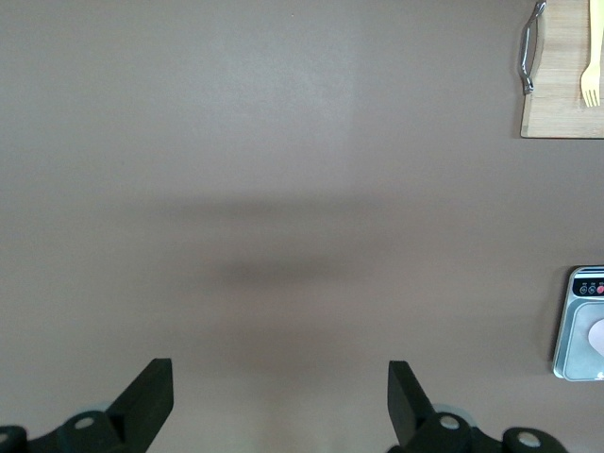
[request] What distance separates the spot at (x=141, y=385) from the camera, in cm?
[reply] 12.6 cm
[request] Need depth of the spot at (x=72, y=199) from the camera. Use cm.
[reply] 51.0 cm
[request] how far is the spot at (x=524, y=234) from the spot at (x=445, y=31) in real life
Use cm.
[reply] 32.7 cm
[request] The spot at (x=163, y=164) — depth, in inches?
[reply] 20.0 in
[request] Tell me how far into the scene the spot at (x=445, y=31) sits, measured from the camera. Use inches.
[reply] 19.3 in
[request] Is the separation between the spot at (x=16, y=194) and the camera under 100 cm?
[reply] yes
